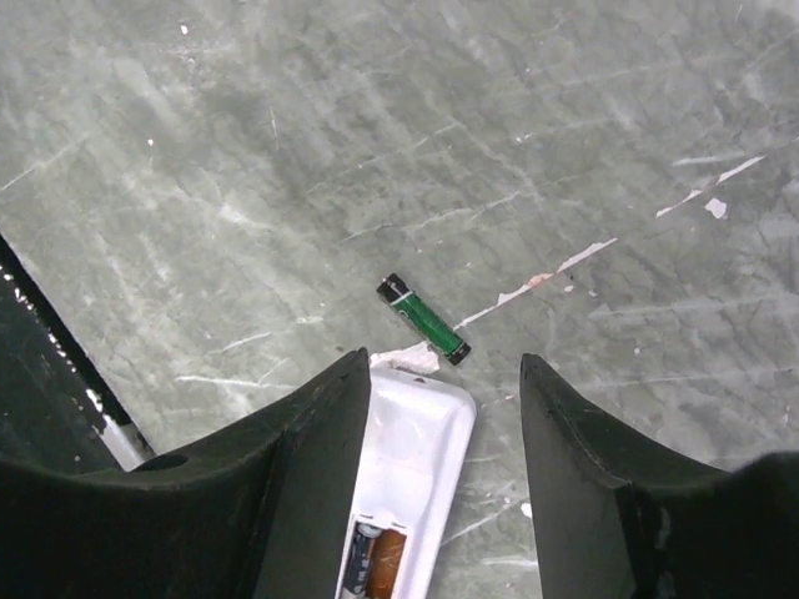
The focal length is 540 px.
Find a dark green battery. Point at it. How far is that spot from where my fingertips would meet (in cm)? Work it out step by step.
Where the fingertips would meet: at (441, 365), depth ≈ 14.9 cm
Dark green battery: at (403, 300), depth ≈ 21.1 cm
Ahead = object depth - fingertip depth = 21.1 - 14.9 = 6.2 cm
Right of the fingertips ≈ -1.7 cm
Down from the fingertips ≈ -1.7 cm
Distance = sqrt(ahead^2 + right^2 + down^2) = sqrt(6.2^2 + (-1.7)^2 + (-1.7)^2) = 6.6 cm
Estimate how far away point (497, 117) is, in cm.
19.7
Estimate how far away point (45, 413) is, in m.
0.240
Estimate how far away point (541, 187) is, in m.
0.201
